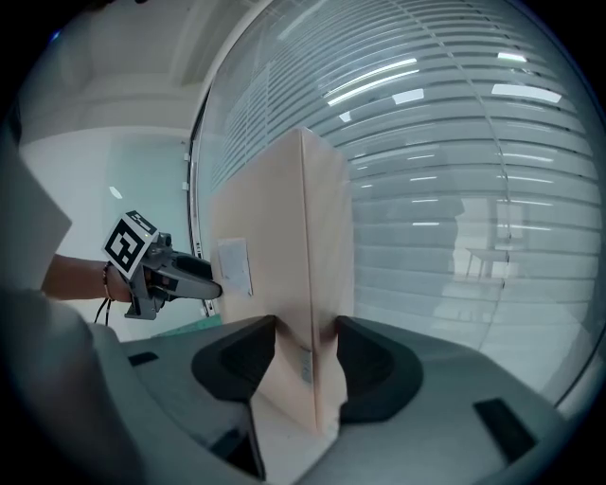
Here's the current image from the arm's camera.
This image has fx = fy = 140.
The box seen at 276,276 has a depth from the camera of 9.8 centimeters.
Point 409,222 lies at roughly 10.2 centimeters from the camera.
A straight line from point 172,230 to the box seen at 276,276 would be 172.8 centimeters long.
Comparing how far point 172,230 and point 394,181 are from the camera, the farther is point 172,230.
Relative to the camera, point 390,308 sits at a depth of 11.8 centimeters.
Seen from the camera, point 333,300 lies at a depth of 9.4 centimeters.
